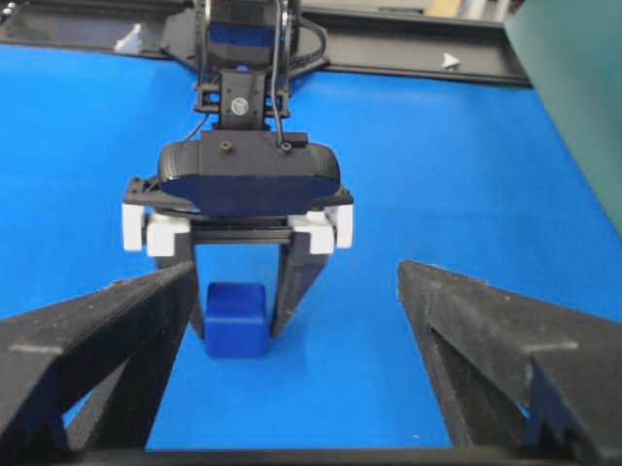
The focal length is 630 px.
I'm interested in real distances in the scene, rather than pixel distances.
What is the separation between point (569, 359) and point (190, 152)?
0.217 metres

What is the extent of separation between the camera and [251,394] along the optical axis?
16.21 inches

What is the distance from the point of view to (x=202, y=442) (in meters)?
0.386

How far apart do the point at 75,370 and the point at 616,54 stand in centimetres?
65.7

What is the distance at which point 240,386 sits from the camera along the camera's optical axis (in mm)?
415

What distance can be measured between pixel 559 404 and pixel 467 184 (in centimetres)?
53.9

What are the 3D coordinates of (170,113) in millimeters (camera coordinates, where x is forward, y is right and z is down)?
(635, -136, -129)

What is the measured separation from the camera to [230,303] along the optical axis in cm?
40.8

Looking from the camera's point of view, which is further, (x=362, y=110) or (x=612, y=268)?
(x=362, y=110)

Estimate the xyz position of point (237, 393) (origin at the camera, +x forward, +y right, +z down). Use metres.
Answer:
(0.411, -0.045, 0.099)

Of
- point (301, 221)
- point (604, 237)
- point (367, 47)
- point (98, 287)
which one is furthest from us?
point (367, 47)

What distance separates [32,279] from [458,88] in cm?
50.7

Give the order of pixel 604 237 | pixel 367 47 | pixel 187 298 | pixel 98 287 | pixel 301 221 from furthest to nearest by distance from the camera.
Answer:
pixel 367 47
pixel 604 237
pixel 98 287
pixel 301 221
pixel 187 298

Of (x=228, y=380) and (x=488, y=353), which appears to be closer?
(x=488, y=353)

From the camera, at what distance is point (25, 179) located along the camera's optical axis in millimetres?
542

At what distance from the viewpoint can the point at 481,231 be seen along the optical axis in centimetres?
55.9

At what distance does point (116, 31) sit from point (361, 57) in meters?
0.295

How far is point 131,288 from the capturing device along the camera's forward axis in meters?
0.126

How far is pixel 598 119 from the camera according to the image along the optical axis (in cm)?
64.0

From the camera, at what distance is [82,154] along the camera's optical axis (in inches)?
22.56

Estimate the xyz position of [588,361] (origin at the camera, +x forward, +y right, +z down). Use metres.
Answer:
(0.086, 0.038, 0.016)

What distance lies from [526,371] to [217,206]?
0.731 ft

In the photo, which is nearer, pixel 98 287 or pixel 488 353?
pixel 488 353
